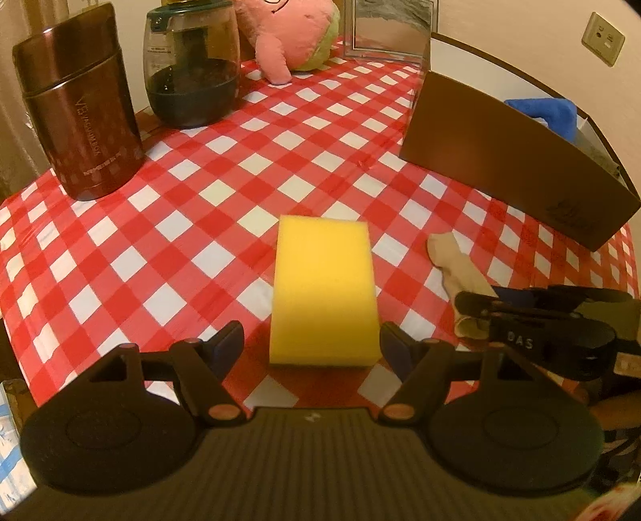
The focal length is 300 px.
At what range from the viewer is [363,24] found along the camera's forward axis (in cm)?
43.6

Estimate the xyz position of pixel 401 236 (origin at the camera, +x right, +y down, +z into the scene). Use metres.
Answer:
(0.082, -0.017, 0.266)

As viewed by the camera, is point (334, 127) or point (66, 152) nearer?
point (66, 152)

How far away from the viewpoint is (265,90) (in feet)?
1.276

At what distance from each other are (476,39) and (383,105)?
13.73 inches

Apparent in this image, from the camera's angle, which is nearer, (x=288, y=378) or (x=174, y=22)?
(x=288, y=378)

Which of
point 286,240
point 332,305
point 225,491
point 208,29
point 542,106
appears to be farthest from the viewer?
point 542,106

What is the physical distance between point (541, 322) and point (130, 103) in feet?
1.297

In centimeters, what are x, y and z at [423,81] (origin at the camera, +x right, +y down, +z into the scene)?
(10.8, -16.8, 24.0)

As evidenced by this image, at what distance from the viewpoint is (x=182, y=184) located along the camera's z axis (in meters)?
0.276

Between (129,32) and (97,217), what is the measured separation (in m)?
0.271

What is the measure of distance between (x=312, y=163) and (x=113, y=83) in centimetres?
22.4

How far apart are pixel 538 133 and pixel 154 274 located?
386mm

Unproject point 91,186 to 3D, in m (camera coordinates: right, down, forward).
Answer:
(-0.228, -0.070, 0.241)

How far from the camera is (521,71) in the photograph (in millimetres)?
335

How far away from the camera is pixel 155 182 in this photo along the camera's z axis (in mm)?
275

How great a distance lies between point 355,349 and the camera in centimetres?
17.6

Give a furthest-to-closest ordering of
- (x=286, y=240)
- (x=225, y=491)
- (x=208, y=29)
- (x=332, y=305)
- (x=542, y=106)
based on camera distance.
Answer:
(x=542, y=106) > (x=208, y=29) > (x=286, y=240) > (x=332, y=305) > (x=225, y=491)

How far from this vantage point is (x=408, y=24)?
0.445m

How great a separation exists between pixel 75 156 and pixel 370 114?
1.198 ft

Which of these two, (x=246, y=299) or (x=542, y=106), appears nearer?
(x=246, y=299)

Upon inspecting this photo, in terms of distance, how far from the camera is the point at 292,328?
0.178 metres

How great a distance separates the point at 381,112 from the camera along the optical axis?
0.383 metres
